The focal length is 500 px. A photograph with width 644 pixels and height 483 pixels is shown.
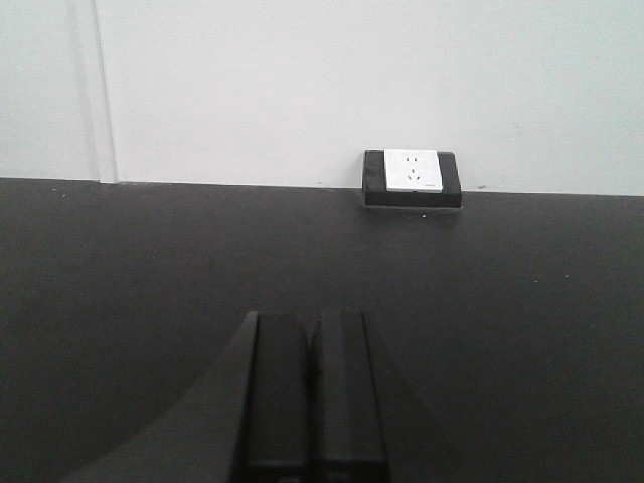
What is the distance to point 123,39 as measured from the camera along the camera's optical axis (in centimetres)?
74.9

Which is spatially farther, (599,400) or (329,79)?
(329,79)

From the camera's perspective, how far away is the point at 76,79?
0.78 meters

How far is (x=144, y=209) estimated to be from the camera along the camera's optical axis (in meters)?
0.71

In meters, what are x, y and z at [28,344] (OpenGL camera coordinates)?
(-0.234, -0.106, -0.415)

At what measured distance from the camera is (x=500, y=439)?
329 millimetres

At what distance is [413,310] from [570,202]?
1.486 feet

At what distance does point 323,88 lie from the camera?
76.9 cm

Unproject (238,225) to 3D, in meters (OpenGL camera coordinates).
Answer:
(-0.097, -0.011, -0.667)

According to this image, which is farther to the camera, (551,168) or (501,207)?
(551,168)

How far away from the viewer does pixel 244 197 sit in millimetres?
768

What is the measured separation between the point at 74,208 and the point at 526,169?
69.7cm

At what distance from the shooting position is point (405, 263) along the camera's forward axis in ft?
1.88

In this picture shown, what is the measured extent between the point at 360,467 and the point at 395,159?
0.73m

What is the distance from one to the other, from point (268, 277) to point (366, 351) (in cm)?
43.7

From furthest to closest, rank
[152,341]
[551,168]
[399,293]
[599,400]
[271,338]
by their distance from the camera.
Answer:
[551,168], [399,293], [152,341], [599,400], [271,338]

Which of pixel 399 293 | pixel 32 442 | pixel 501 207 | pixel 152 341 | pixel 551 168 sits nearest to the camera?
pixel 32 442

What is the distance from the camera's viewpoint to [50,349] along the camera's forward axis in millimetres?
408

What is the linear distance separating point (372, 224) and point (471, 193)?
0.23 meters

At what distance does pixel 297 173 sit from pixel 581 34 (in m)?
0.47

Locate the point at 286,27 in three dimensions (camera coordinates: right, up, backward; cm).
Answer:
(-3.7, 28.1, -73.8)

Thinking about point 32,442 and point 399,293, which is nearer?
point 32,442

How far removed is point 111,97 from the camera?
2.562 ft
